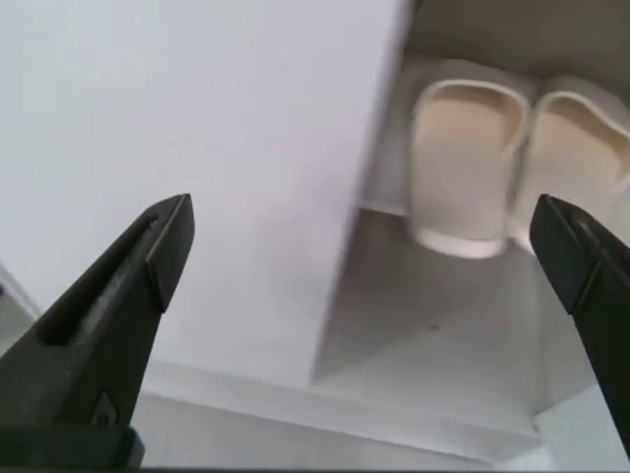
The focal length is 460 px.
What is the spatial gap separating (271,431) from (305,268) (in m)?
0.401

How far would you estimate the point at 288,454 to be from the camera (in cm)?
61.6

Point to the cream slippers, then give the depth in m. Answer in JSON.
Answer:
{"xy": [466, 163], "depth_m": 0.367}

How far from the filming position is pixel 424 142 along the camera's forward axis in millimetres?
374

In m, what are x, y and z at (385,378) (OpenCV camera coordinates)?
(0.086, 0.173, 0.559)

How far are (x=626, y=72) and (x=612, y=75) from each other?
13 mm

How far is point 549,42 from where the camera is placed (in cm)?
44.9

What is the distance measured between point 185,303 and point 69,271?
86 mm

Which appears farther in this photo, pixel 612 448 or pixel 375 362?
pixel 375 362

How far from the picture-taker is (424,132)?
0.379m

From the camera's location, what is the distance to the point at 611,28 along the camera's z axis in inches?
16.79

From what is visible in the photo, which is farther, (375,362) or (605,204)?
(375,362)

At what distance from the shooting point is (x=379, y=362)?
57.2 centimetres

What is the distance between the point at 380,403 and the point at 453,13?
432 mm

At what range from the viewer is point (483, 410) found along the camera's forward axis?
0.524m

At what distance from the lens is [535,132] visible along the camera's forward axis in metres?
0.379

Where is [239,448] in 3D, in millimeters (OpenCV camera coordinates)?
(-101, 284, 620)
